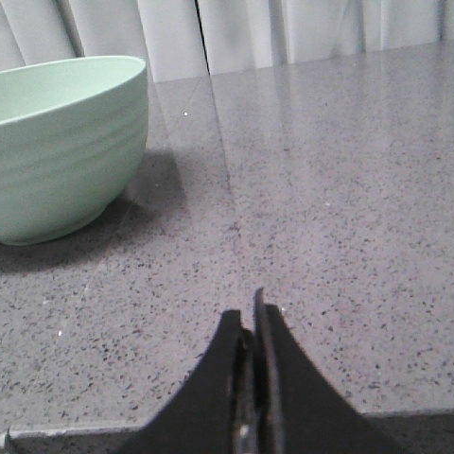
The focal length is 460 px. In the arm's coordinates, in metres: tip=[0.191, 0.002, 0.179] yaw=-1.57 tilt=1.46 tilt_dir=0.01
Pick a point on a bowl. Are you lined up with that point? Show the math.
Bowl: pixel (44, 139)
Going straight down, the gripper lands: below the picture
Offset right in the picture: about -0.109 m
Offset up in the picture: about 0.157 m
Picture right, in the arm's axes = (cos(yaw), sin(yaw)) = (cos(-1.57), sin(-1.57)) = (0.001, -1.000)
Picture up, in the arm's axes = (-sin(yaw), cos(yaw)) = (1.000, 0.001)
Move = offset right * picture right + offset up * picture up = -0.109 * (0.001, -1.000) + 0.157 * (1.000, 0.001) = (0.157, 0.109) m
Goal = tip + move = (0.191, 0.002) + (0.157, 0.109) = (0.348, 0.111) m
Length of the move = sqrt(0.157^2 + 0.109^2) = 0.191 m
Lined up (within 0.02 m)? 0.191 >= 0.02, so no
